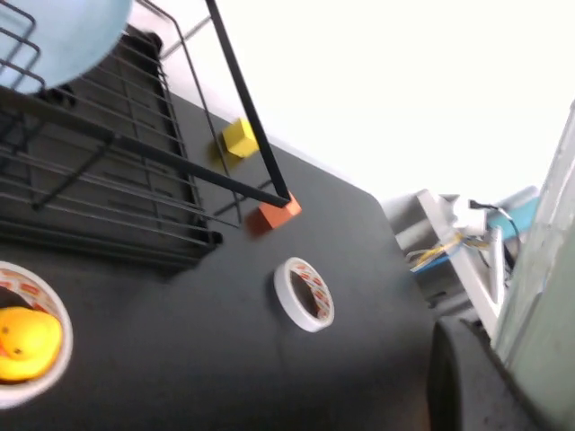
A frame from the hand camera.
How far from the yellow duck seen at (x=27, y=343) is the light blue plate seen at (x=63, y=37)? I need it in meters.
0.225 m
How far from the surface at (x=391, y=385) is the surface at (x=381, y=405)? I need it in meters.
0.063 m
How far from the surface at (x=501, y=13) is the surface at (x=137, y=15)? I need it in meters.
0.555 m
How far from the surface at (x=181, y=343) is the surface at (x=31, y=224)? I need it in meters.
0.172 m
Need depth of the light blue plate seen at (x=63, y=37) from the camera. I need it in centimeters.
40.9 cm
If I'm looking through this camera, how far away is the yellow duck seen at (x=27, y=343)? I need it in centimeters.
34.2 cm
